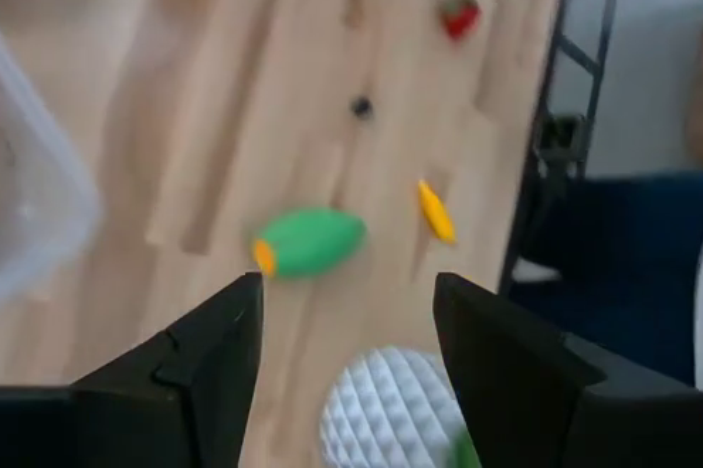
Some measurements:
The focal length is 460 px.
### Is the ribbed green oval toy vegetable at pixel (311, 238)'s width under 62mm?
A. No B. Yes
B

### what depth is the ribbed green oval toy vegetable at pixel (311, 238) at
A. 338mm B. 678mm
A

